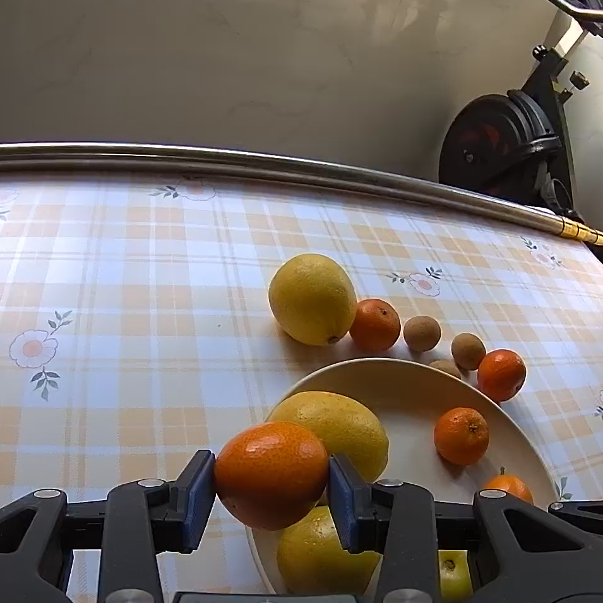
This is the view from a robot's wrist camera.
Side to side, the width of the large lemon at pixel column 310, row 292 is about 5.9 cm.
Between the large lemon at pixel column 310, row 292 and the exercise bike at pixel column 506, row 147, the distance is 121.8 cm.
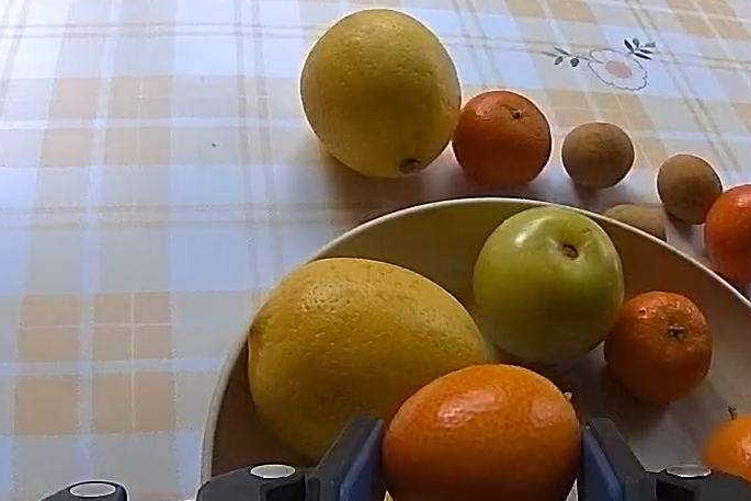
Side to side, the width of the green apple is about 4.6 cm.
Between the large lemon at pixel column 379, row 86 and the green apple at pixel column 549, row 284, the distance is 8.7 cm.
